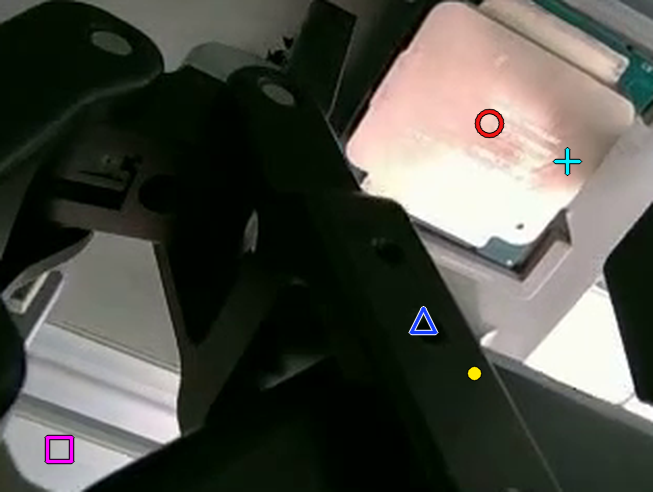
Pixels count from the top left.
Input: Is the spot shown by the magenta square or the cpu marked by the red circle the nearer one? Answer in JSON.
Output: {"value": "cpu marked by the red circle"}
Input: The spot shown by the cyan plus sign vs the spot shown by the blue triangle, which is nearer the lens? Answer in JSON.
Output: {"value": "spot shown by the blue triangle"}
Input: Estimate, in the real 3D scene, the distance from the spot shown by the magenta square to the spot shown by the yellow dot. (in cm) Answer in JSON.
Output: {"value_cm": 20.2}
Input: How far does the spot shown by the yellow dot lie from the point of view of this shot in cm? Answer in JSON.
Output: {"value_cm": 7.6}
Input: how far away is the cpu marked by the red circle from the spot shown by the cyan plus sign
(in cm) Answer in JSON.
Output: {"value_cm": 1.6}
